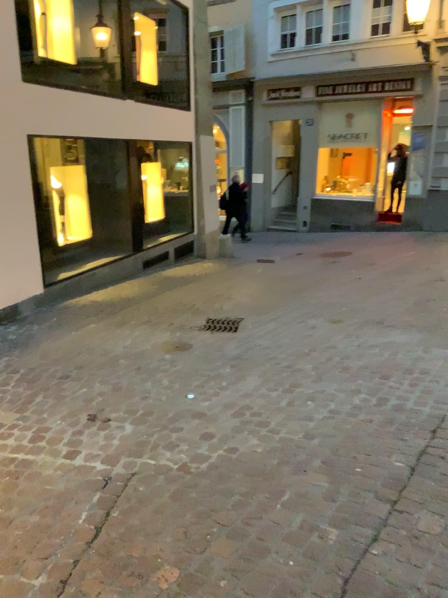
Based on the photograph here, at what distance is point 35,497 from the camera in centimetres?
228

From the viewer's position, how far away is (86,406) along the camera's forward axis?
3.21 m

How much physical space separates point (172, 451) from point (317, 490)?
2.69 ft

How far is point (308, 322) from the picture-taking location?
4.97 meters

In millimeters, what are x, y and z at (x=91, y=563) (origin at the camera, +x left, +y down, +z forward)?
(503, 1030, 1892)

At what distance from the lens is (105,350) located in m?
4.25

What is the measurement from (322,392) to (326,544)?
1.46 meters

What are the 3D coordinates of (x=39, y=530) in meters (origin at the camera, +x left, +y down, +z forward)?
(0.76, 0.99, 2.07)

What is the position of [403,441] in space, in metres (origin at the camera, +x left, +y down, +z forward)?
(-0.95, 0.78, 2.60)

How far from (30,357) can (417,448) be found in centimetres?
300

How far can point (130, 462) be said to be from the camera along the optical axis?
2.57 metres

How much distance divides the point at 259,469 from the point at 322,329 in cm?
246

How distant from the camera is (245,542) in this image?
6.39 feet

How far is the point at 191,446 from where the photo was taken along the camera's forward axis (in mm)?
2715

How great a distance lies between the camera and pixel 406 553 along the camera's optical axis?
5.99 ft

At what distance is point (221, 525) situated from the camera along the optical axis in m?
2.05

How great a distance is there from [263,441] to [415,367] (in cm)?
155

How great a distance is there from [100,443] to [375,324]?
9.81ft
